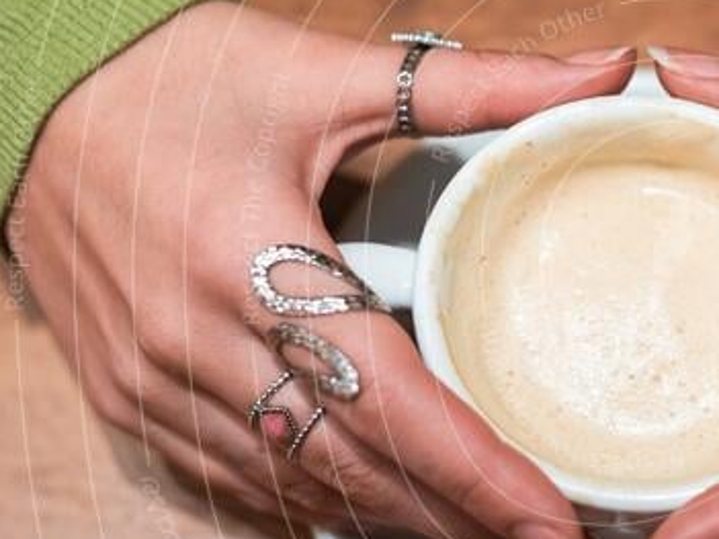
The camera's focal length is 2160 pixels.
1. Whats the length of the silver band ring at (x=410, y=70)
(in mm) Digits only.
22
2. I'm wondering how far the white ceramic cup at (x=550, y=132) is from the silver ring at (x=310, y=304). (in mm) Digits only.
60
